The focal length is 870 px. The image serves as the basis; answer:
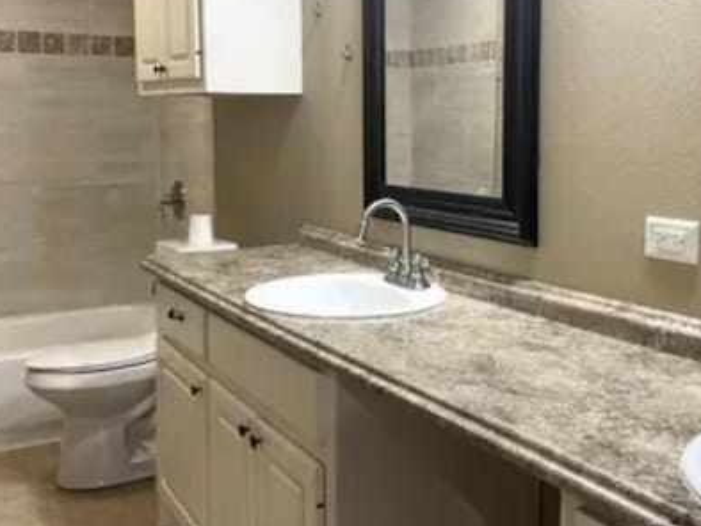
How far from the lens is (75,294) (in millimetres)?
4191

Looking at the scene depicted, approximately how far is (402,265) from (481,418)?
0.92 m

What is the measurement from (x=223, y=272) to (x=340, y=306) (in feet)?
1.14

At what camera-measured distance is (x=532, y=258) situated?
6.25 ft

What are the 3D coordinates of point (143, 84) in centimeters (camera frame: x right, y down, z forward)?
(-74, -64, 310)

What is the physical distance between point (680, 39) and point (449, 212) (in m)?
0.78

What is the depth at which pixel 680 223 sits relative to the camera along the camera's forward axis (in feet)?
5.06

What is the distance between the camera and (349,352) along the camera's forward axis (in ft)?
5.12

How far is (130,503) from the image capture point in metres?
2.99

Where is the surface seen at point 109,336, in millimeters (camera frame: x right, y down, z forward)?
(-1115, 338, 4130)

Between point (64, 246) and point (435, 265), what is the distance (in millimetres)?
2467

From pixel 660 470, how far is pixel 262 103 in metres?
2.31

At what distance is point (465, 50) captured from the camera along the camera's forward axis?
207 cm

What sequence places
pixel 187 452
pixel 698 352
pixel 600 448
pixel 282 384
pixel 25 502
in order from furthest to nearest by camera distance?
pixel 25 502
pixel 187 452
pixel 282 384
pixel 698 352
pixel 600 448

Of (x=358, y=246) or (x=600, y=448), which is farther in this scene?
(x=358, y=246)

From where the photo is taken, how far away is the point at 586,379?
4.57 ft

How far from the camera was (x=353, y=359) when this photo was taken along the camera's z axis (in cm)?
153

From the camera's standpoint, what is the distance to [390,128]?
2.39m

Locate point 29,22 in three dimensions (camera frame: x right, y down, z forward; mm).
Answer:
(-1432, -1077, 3899)

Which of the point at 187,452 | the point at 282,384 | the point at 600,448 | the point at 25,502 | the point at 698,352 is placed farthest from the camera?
the point at 25,502

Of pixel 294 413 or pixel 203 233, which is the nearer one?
pixel 294 413

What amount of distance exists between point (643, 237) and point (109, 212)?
310cm

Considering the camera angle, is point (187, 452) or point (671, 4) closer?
point (671, 4)
